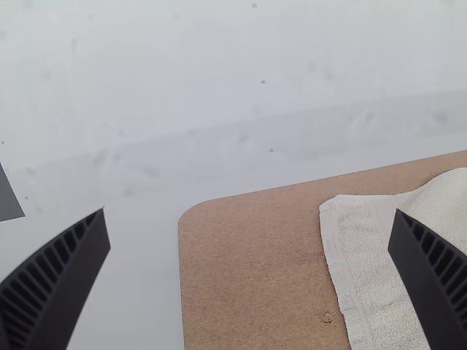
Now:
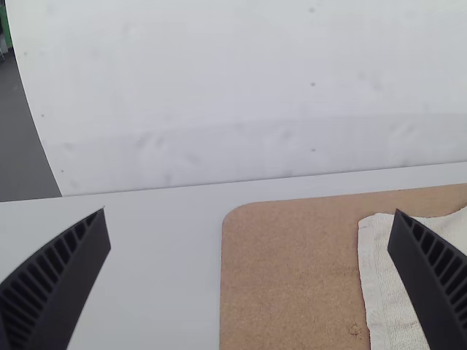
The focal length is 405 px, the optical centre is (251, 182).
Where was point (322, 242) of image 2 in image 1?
[282, 231]
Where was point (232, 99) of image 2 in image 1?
[182, 105]
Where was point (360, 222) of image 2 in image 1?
[320, 206]
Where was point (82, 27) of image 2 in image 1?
[30, 48]
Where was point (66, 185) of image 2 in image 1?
[30, 211]
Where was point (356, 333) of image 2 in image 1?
[330, 321]
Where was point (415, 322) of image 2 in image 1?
[394, 302]
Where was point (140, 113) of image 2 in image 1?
[93, 129]
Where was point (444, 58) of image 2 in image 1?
[395, 39]
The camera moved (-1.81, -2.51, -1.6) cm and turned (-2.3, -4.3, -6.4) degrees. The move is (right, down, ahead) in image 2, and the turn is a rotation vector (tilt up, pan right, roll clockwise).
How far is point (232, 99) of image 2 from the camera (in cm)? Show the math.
Same point in image 1: (182, 105)
Lens distortion: small
Corrected for the turn = (182, 105) rotated by (2.3, 4.3, 6.4) degrees = (222, 83)
Shift in y = 83 − 99 = -16 px
Pixels from centre = 83 − 182 = -99 px
Depth = (focal length × move down − pixels from centre × move ahead) ÷ shift = (405 × (-2.51) − (-99) × (-1.6)) ÷ (-16) = (-1016.55 − 158.4) ÷ (-16) = -1174.95 ÷ (-16) = 73.4 cm
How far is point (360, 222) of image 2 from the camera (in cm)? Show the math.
Same point in image 1: (320, 206)
Lens distortion: small
Corrected for the turn = (320, 206) rotated by (2.3, 4.3, 6.4) degrees = (349, 199)
Shift in y = 199 − 222 = -23 px
Pixels from centre = 199 − 182 = 17 px
Depth = (focal length × move down − pixels from centre × move ahead) ÷ shift = (405 × (-2.51) − 17 × (-1.6)) ÷ (-23) = (-1016.55 − (-27.2)) ÷ (-23) = -989.35 ÷ (-23) = 43.0 cm
